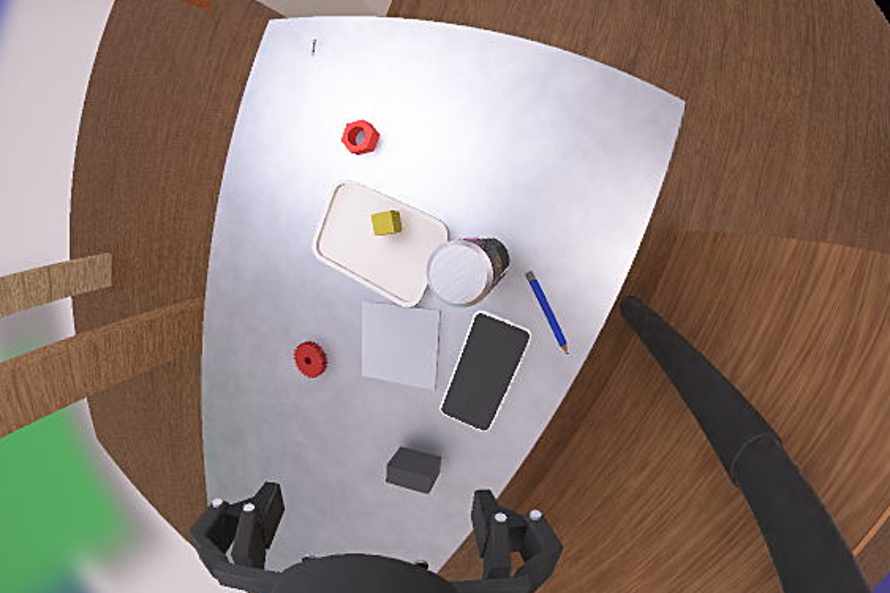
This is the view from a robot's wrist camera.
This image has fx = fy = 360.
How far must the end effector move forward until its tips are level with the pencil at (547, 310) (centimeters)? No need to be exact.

24 centimeters

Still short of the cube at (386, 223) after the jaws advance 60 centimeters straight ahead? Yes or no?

no

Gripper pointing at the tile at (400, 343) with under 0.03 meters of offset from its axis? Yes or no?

yes

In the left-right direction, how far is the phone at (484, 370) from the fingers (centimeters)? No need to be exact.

11 centimeters right

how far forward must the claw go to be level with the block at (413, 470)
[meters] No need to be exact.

0.26 meters

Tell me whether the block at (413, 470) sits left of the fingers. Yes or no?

no

